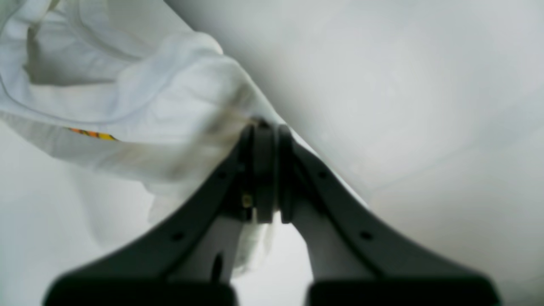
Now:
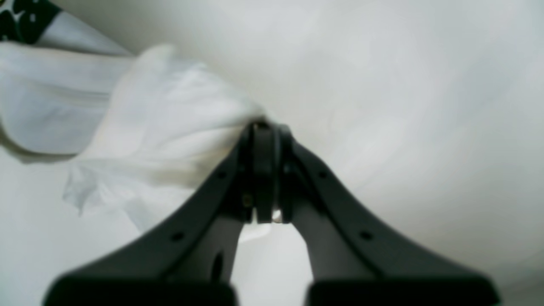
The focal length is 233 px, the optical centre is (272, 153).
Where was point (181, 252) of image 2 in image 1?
on the gripper
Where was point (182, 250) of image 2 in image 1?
on the gripper
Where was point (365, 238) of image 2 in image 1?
on the gripper
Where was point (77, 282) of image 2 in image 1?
on the gripper
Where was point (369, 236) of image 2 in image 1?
on the gripper
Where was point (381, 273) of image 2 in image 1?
on the gripper
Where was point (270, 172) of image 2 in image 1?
on the gripper
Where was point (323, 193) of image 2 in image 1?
on the gripper
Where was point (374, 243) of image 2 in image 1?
on the gripper
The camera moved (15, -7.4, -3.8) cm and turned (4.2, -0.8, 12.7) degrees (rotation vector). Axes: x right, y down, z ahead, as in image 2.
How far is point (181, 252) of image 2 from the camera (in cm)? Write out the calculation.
Match in image 1: it moves with the camera, so can't triangulate
Depth ≈ 5.3 cm
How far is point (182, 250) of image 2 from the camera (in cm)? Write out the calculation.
Match in image 1: it moves with the camera, so can't triangulate
Depth ≈ 5.3 cm
